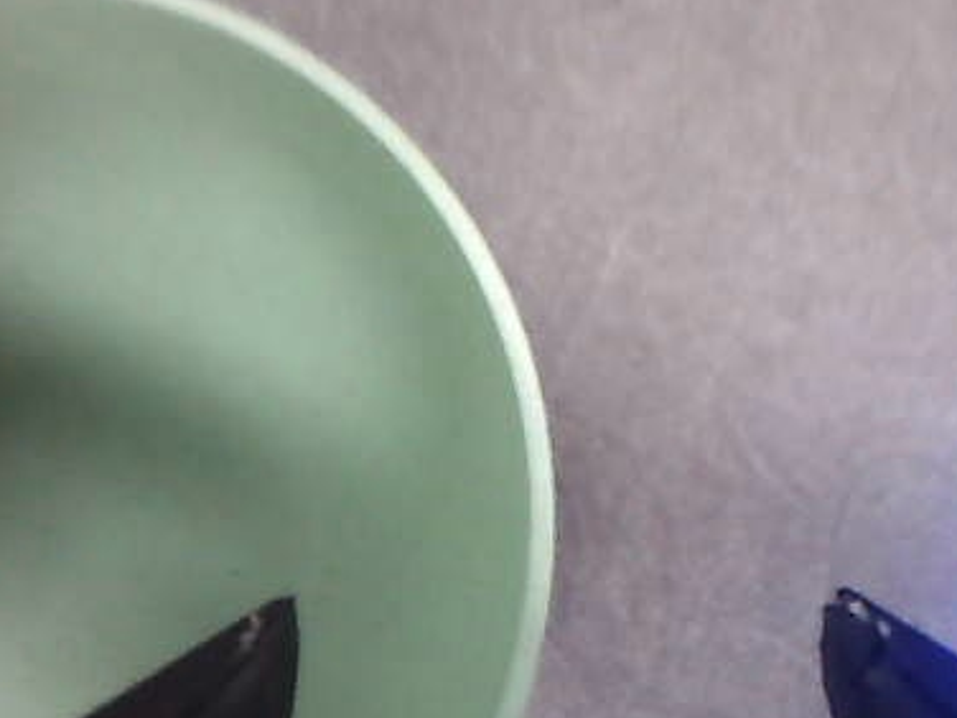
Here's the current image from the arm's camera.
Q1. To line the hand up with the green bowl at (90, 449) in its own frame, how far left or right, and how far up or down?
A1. left 9.7 cm, then down 2.1 cm

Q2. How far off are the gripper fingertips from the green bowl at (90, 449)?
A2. 14.4 cm

